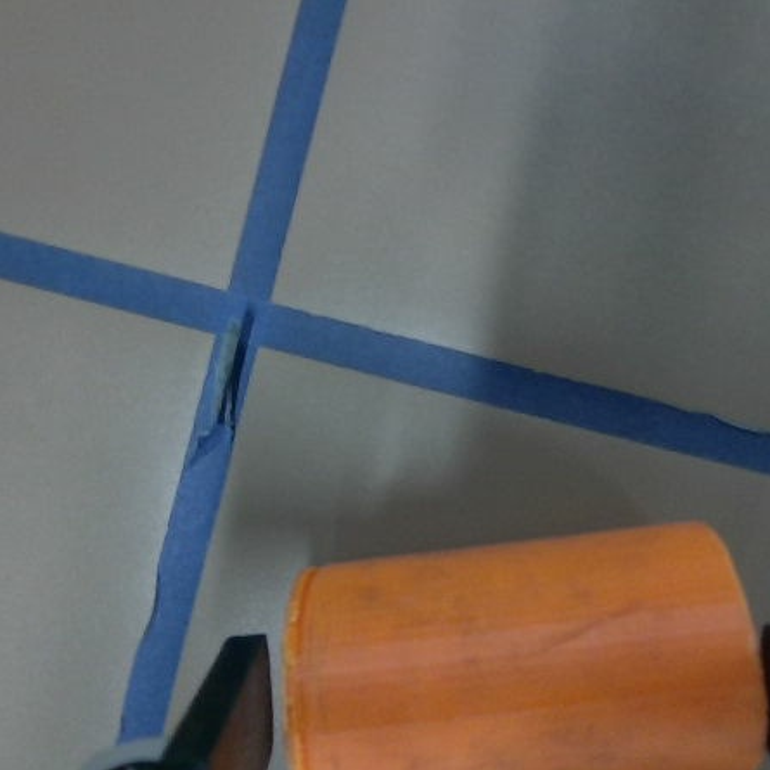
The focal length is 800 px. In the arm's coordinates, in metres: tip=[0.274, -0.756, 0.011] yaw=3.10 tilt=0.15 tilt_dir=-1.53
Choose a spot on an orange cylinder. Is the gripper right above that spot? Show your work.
Orange cylinder: at (521, 625)
Going straight down, the gripper lands at: (508, 648)
Offset right in the image ≈ 0.002 m
Offset up in the image ≈ 0.011 m
Image right, in the arm's axes = (cos(yaw), sin(yaw)) = (cos(3.10), sin(3.10)) = (-0.999, 0.042)
Image up, in the arm's axes = (-sin(yaw), cos(yaw)) = (-0.042, -0.999)
Move = offset right × image right + offset up × image up = 0.002 × (-0.999, 0.042) + 0.011 × (-0.042, -0.999) = (-0.002, -0.011) m
Goal = tip + move = (0.274, -0.756) + (-0.002, -0.011) = (0.272, -0.767) m
Distance to move = √((-0.002)² + (-0.011)²) = 0.011 m
Lined up (within 0.02 m)? 0.011 < 0.02, so yes
